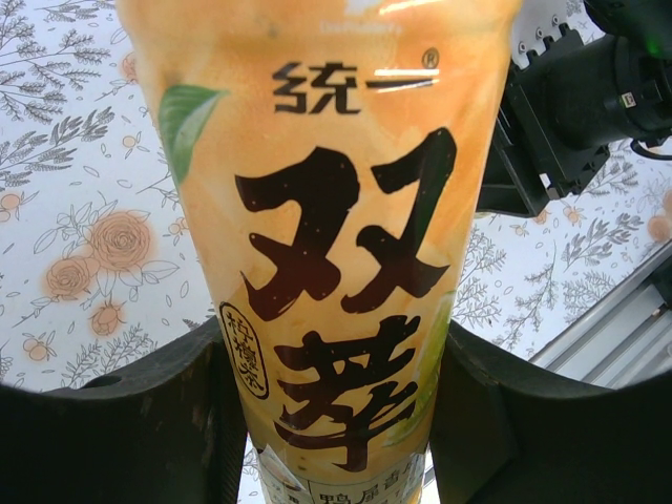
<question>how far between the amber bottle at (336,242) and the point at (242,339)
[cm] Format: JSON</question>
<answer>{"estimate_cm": 3.2}</answer>
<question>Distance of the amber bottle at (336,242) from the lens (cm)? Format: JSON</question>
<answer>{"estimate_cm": 6.0}</answer>
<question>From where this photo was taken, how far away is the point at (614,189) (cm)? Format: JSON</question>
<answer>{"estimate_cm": 41.2}</answer>
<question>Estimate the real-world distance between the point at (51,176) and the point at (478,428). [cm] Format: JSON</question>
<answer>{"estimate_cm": 32.8}</answer>
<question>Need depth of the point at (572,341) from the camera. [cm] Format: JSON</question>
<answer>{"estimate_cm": 36.8}</answer>
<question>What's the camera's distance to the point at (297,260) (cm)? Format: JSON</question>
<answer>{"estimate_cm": 6.2}</answer>
